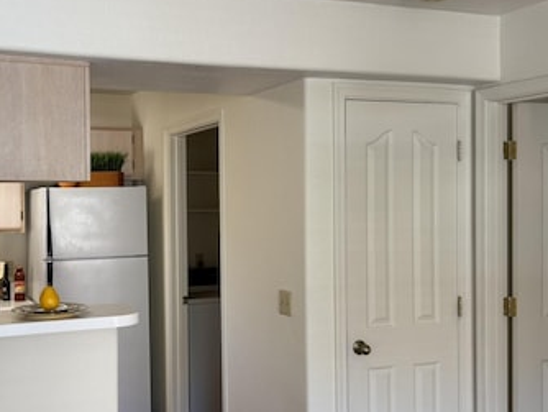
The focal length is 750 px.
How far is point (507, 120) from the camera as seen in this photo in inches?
140

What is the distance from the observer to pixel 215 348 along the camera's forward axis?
499cm

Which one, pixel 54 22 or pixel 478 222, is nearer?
pixel 54 22

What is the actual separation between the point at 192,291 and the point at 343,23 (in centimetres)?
254

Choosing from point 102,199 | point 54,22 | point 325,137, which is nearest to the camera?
point 54,22

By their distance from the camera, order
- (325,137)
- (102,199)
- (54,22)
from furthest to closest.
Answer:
(102,199) > (325,137) > (54,22)

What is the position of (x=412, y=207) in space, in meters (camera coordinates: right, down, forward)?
(0.61, 0.01, 3.46)

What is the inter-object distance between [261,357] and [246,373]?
8.1 inches

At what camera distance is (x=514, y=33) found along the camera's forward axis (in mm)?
3376

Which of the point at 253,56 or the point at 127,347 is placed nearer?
the point at 253,56

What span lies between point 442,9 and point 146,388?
3.02 metres

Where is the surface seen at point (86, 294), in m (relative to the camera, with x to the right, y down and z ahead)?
(-1.19, 0.56, 4.65)

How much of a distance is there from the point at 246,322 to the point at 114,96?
94.3 inches

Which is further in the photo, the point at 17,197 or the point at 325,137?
the point at 17,197

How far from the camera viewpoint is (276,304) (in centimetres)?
348

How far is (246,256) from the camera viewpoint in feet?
12.3

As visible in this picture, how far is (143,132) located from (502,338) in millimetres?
2792

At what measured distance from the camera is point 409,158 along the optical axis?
11.3ft

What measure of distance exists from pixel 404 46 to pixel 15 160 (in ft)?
5.50

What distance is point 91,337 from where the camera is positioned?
263 centimetres

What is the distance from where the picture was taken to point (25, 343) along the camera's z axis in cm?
252

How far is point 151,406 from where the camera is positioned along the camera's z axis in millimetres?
5062

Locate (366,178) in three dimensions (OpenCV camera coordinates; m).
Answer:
(0.40, -0.12, 3.35)
